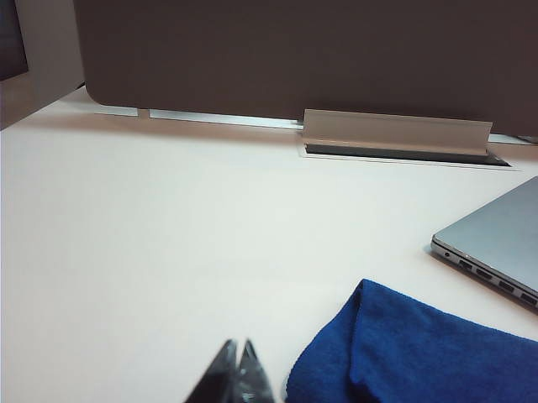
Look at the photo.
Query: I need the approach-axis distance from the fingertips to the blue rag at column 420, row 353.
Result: 132 mm.
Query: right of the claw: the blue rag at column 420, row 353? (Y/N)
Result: Y.
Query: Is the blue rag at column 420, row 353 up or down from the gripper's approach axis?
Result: Down.
